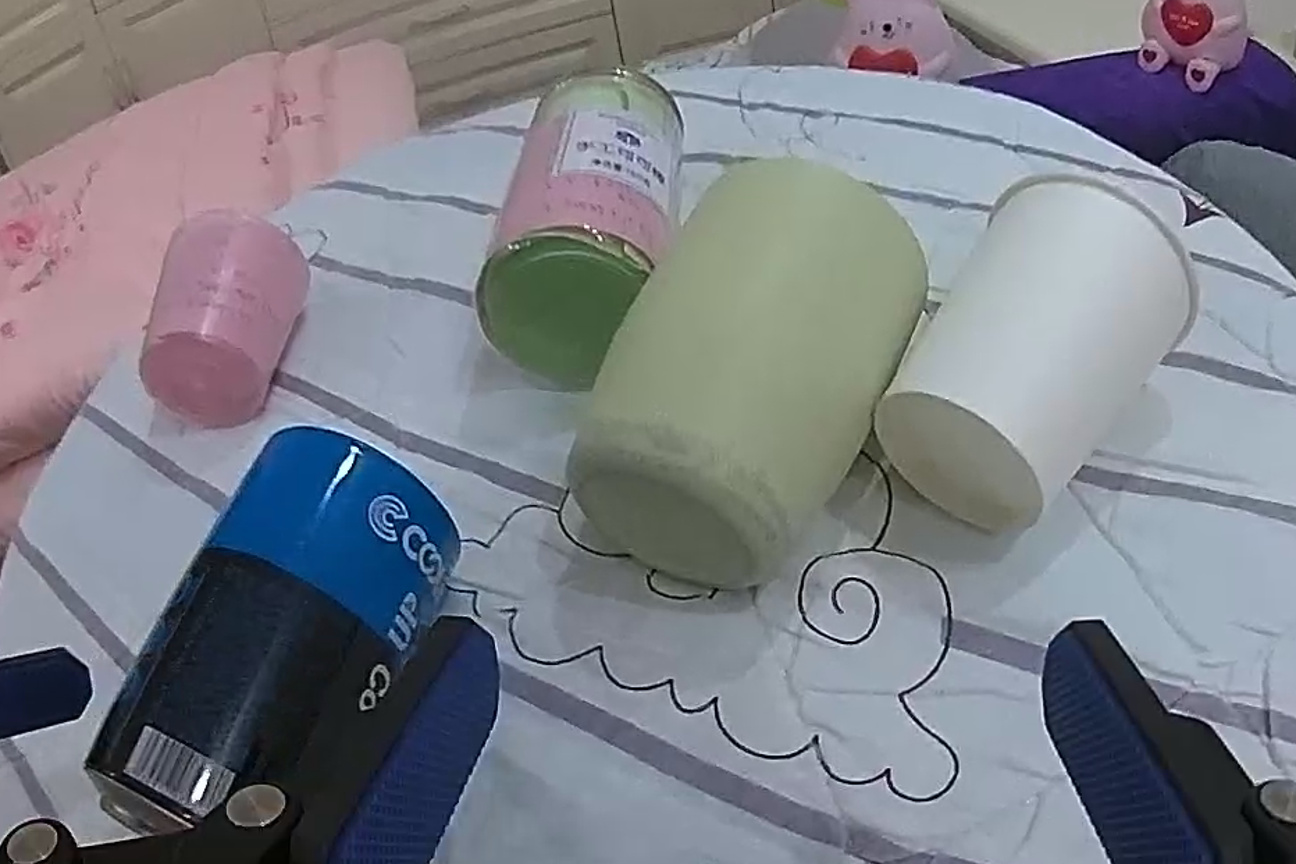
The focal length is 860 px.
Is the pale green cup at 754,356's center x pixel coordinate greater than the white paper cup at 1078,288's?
no

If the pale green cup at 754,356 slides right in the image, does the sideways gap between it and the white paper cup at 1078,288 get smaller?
yes

